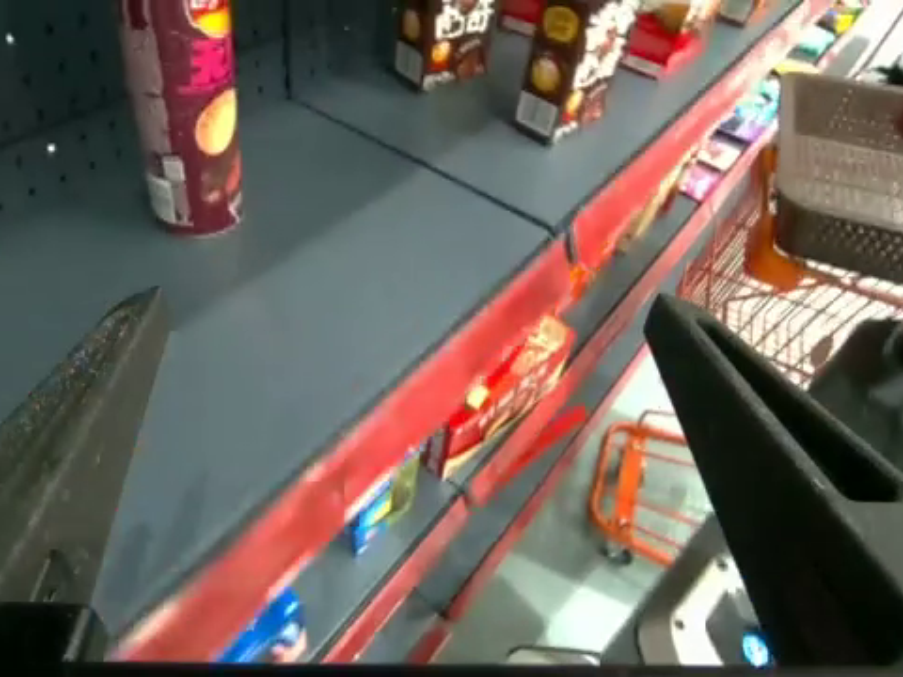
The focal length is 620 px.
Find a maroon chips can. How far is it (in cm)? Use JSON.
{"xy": [177, 36], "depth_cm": 33.0}
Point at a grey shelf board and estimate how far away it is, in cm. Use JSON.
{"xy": [448, 128], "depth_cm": 56.3}
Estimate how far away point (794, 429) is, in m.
0.09
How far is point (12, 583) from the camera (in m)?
0.07
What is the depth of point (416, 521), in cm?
72.2
